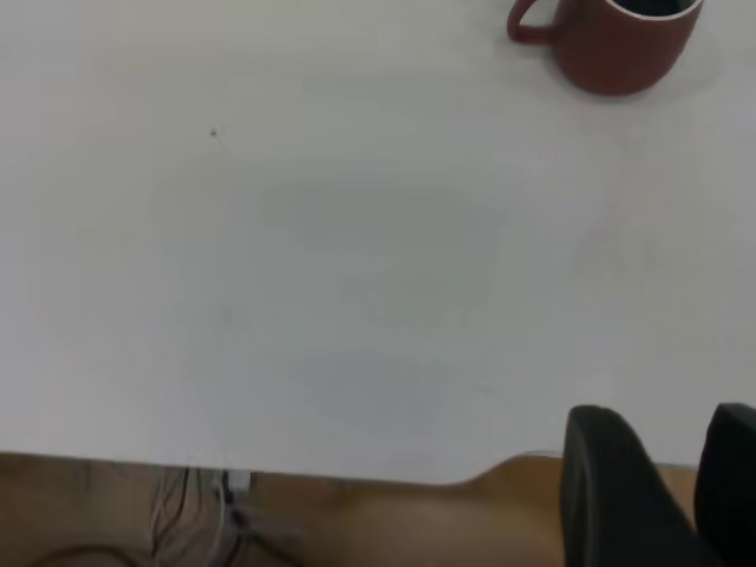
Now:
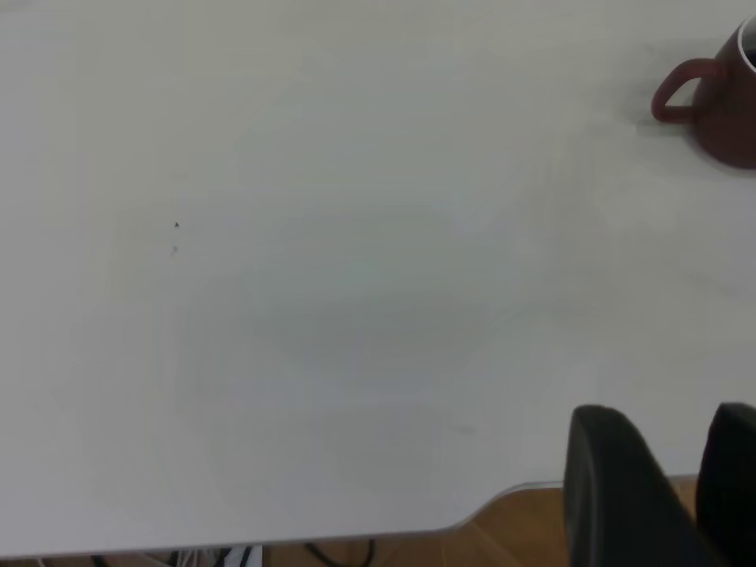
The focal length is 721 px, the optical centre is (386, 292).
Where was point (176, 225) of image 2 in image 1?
[215, 131]
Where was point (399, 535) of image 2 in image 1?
[405, 485]
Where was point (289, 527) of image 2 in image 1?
[299, 462]
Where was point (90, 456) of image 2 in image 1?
[109, 365]
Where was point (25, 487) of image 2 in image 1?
[42, 387]
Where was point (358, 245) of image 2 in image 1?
[399, 183]
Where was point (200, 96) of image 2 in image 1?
out of view
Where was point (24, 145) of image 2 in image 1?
[61, 25]
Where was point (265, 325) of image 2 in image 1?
[295, 255]
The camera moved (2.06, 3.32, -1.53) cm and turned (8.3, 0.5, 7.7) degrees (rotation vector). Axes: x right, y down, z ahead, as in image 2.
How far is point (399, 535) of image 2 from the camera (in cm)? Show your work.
Same point in image 1: (405, 485)
Lens distortion: small
With the camera's turn undone = (405, 485) rotated by (-8.3, -0.5, -7.7) degrees = (434, 598)
Disparity in y = 598 - 535 = 63 px
Pixels from centre = 598 - 292 = 306 px
Depth = (focal length * move down - pixels from centre * move ahead) / disparity = (721 * 3.32 - 306 * (-1.53)) / 63 = (2393.72 - (-468.18)) / 63 = 2861.9 / 63 = 45.4 cm
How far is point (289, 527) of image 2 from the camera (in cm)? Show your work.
Same point in image 1: (299, 462)
Lens distortion: small
With the camera's turn undone = (299, 462) rotated by (-8.3, -0.5, -7.7) degrees = (320, 588)
Disparity in y = 588 - 527 = 61 px
Pixels from centre = 588 - 292 = 296 px
Depth = (focal length * move down - pixels from centre * move ahead) / disparity = (721 * 3.32 - 296 * (-1.53)) / 61 = (2393.72 - (-452.88)) / 61 = 2846.6 / 61 = 46.7 cm
